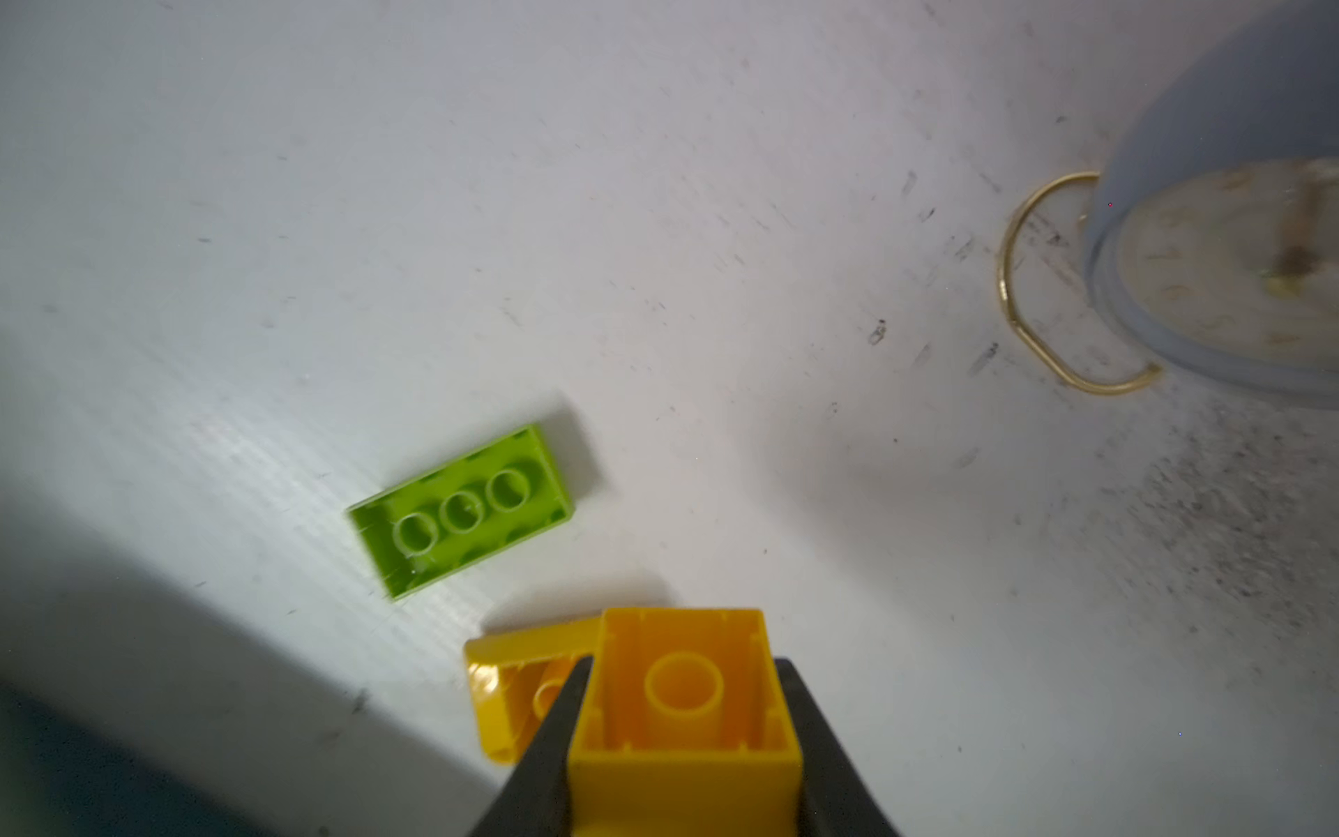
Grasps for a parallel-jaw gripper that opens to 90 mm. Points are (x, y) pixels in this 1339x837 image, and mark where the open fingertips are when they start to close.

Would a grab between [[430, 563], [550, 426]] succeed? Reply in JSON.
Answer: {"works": false, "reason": "finger_hits_object"}

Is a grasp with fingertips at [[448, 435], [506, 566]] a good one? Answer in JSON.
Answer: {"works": true}

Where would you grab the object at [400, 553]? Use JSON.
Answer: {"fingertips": [[437, 425], [508, 578]]}

